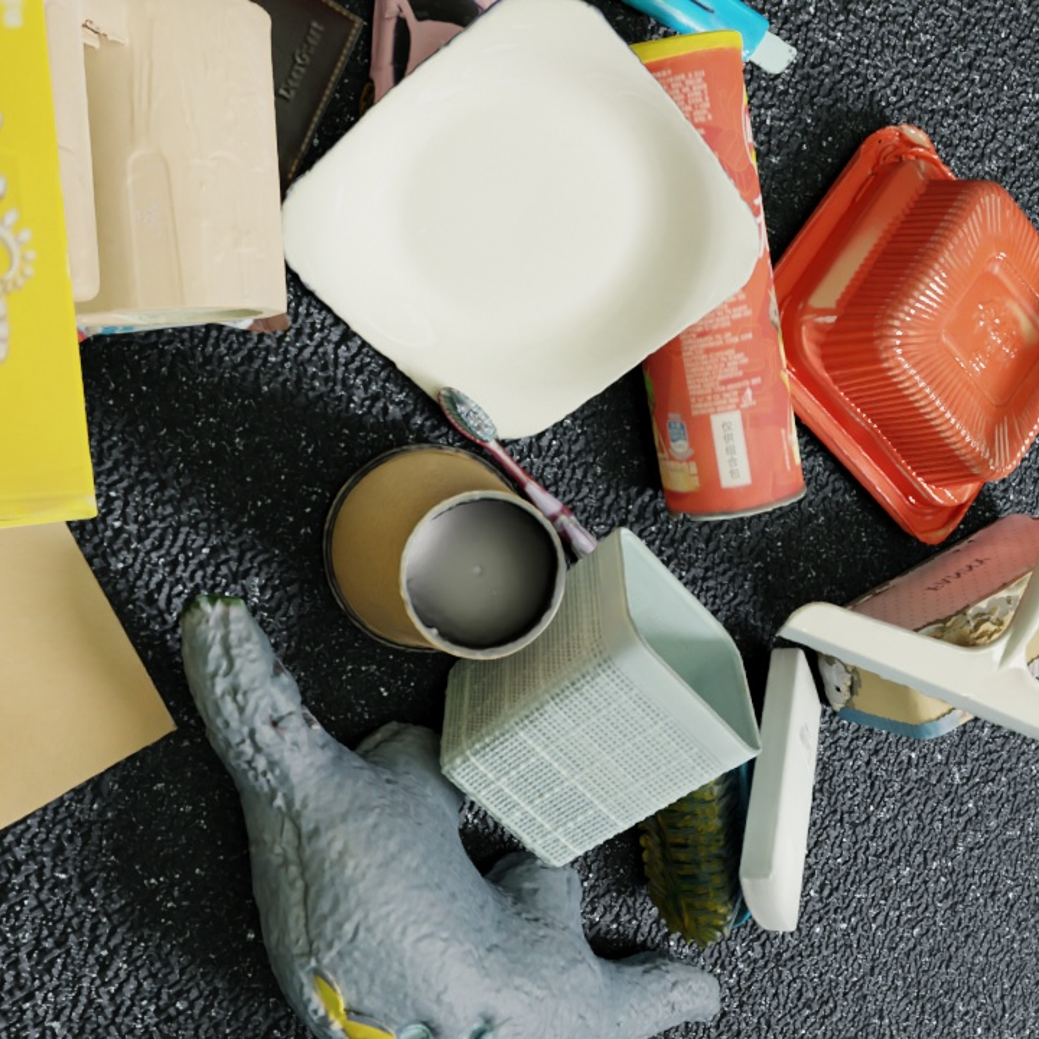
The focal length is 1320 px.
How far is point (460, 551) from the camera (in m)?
0.491
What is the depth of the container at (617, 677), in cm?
57.7
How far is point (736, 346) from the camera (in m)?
0.580
